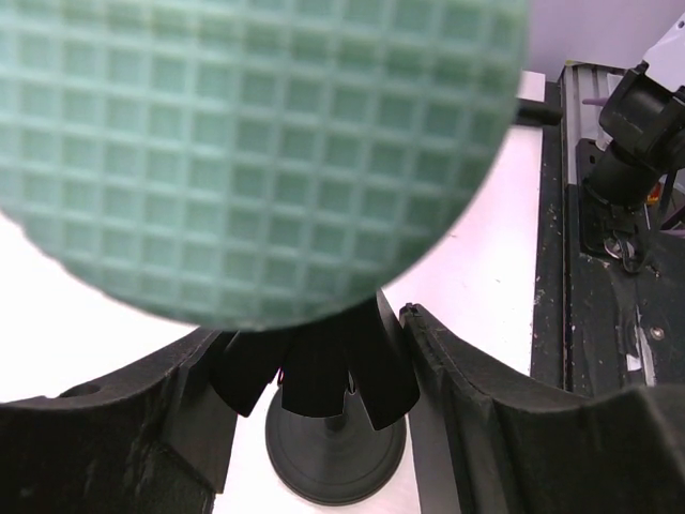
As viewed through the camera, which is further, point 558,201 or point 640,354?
point 558,201

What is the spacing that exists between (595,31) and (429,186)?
0.77 metres

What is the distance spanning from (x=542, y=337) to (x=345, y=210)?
384 mm

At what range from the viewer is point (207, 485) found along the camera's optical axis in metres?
0.09

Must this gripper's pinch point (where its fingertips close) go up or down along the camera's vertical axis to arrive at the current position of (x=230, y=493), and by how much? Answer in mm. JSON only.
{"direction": "down", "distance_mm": 40}

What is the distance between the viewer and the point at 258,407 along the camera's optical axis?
338mm

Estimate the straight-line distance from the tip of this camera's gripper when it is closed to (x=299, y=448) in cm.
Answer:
20.7

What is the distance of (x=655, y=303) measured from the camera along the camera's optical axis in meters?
0.40

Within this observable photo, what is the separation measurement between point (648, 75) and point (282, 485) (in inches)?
18.58

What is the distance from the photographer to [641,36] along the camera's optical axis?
623mm

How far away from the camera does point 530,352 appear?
37.3cm

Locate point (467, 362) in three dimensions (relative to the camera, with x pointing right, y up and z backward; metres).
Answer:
(0.027, -0.022, -0.091)

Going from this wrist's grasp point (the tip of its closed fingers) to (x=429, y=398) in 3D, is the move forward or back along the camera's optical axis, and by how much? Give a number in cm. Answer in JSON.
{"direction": "back", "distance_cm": 6.9}

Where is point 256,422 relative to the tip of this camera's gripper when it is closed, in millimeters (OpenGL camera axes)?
(-64, -108, -181)

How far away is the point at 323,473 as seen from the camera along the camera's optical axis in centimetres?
30.4

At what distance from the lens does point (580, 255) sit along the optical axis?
17.39 inches

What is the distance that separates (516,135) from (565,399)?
57.0 centimetres

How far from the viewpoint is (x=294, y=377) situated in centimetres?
11.3

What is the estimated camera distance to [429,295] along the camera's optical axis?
0.41 metres

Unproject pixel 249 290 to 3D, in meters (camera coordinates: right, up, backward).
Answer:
(-0.014, -0.004, -0.063)

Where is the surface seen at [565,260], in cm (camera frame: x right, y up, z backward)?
(23.5, 0.1, -44.5)

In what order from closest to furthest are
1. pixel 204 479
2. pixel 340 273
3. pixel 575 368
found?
pixel 340 273, pixel 204 479, pixel 575 368

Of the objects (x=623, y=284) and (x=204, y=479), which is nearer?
(x=204, y=479)

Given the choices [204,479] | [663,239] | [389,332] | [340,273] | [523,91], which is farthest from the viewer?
[523,91]

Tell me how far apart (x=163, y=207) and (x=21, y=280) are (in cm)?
46.0

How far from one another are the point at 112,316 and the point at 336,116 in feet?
1.32

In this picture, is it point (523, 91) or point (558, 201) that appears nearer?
point (558, 201)
